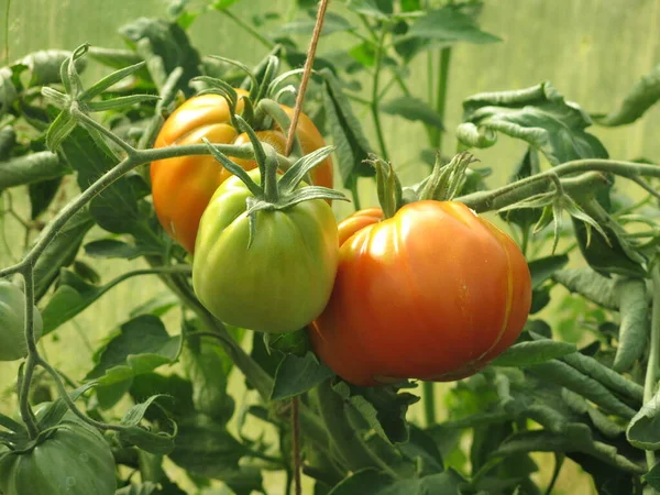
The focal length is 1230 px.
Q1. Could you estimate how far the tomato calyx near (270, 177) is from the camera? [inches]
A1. Its depth is about 19.9 inches.

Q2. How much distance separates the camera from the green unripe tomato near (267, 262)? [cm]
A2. That's 50.6 centimeters.

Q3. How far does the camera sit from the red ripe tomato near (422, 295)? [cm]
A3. Maybe 53.2 centimeters.

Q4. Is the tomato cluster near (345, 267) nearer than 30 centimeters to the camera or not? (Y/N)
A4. N

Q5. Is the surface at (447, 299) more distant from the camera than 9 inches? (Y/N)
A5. Y

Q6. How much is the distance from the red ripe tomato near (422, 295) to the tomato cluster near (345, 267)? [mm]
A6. It's about 42 millimeters.

